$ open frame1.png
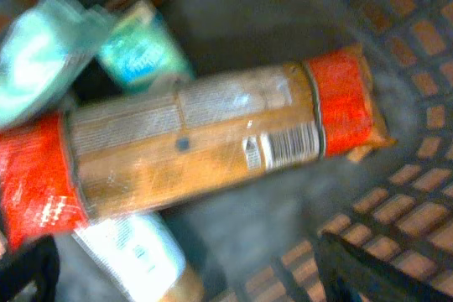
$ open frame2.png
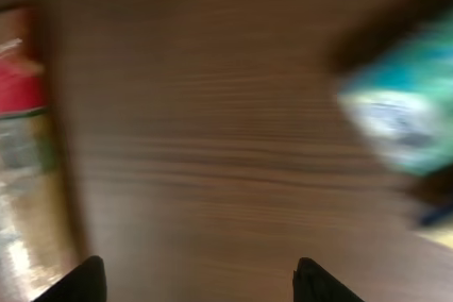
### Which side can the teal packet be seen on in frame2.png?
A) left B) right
B)

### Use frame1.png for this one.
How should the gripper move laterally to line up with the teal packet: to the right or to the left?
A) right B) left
B)

